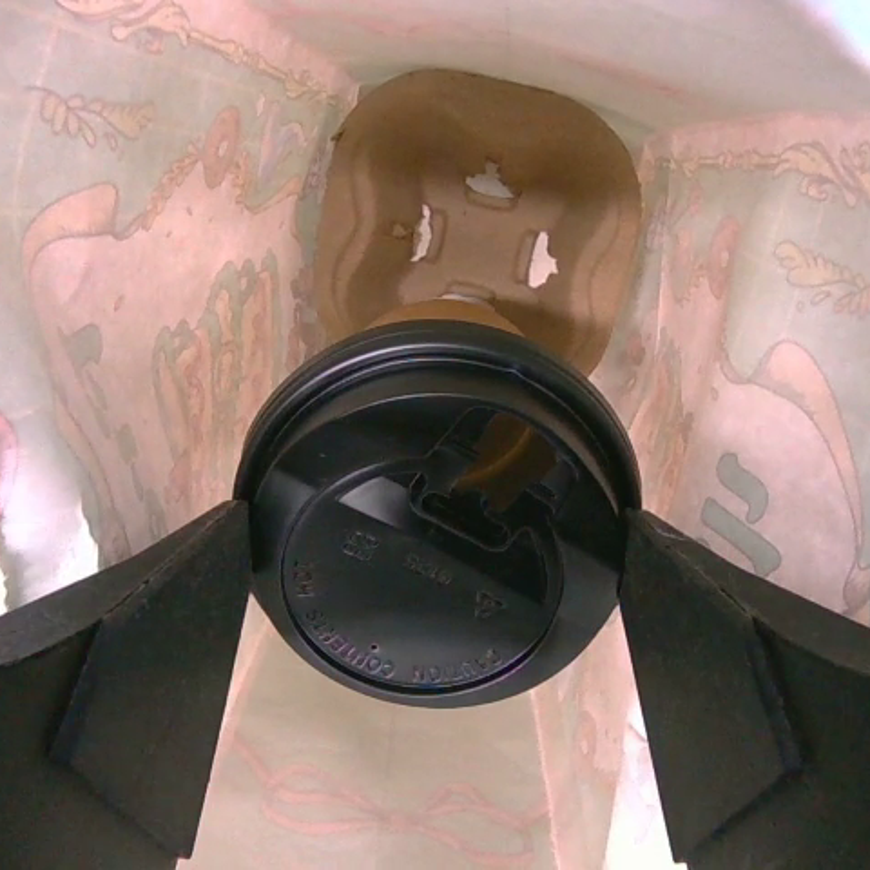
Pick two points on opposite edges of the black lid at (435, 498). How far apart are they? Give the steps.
Real size ~ 8.3 cm
Opposite edges: (395, 703), (471, 322)
Apparent size = sqrt((471 - 395)**2 + (703 - 322)**2) = 389 px
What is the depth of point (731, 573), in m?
0.104
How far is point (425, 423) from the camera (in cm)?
13.4
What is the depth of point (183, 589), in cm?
10.7
